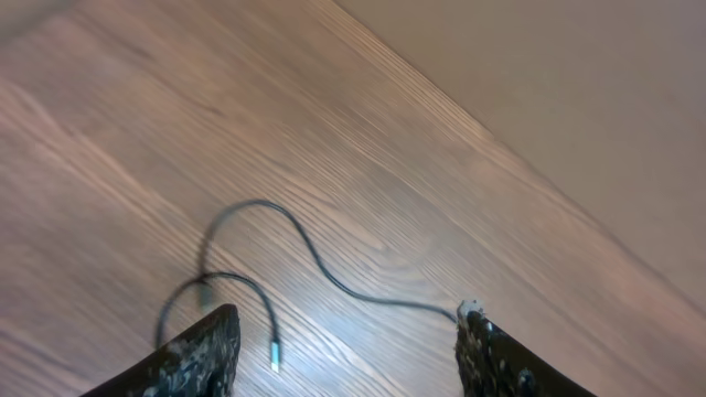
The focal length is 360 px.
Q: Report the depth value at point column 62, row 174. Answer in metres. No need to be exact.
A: 0.37m.
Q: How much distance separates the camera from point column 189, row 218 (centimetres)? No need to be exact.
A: 39cm.
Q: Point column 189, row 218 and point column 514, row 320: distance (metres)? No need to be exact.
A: 0.42m.
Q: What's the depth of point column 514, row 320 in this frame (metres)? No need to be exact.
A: 0.47m.
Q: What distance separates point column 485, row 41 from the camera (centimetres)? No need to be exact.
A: 45cm.
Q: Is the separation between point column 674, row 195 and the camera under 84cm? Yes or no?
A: Yes.
